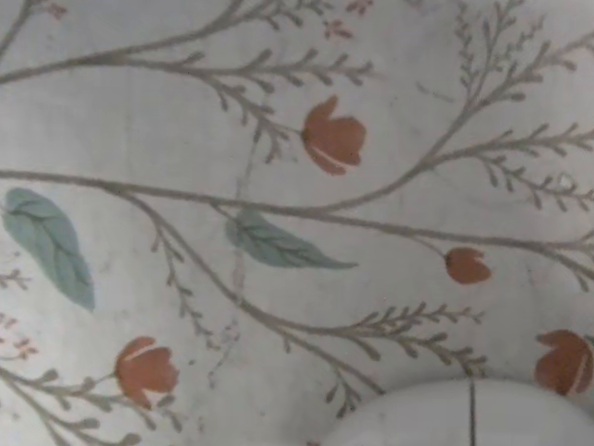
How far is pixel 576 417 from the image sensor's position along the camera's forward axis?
3.62 inches

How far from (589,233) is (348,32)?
53 mm

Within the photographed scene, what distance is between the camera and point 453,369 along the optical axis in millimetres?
108

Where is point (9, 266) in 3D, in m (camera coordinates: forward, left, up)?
(0.127, 0.050, -0.008)

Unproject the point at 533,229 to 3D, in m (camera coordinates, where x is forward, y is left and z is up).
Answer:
(0.103, -0.042, -0.001)

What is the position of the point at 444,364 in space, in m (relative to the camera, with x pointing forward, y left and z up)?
(0.108, -0.027, -0.024)

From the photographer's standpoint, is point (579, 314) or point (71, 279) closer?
point (579, 314)

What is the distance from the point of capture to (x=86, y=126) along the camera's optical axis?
0.122m

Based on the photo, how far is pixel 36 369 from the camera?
12.7 cm

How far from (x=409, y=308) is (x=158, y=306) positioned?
0.150 ft

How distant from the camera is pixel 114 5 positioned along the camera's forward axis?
0.393ft

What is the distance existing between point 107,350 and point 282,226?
1.55 inches

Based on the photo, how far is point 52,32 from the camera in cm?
12.3

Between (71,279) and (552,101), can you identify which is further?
(71,279)

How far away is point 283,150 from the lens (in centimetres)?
11.4

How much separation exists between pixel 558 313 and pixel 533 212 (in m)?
0.017

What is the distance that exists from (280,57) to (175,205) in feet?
0.100

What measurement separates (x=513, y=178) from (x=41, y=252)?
8.5 centimetres

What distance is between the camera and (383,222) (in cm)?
11.0

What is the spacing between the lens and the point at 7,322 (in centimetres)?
12.7
